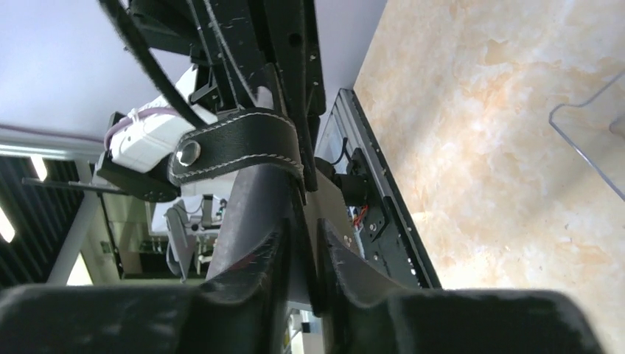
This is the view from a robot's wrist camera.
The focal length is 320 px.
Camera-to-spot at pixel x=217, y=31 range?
170 mm

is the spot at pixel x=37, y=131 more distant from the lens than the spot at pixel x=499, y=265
yes

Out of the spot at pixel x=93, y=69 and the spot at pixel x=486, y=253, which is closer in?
the spot at pixel x=486, y=253

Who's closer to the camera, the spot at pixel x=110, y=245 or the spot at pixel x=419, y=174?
the spot at pixel x=419, y=174

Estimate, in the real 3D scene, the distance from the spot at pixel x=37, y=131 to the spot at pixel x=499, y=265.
1016 mm

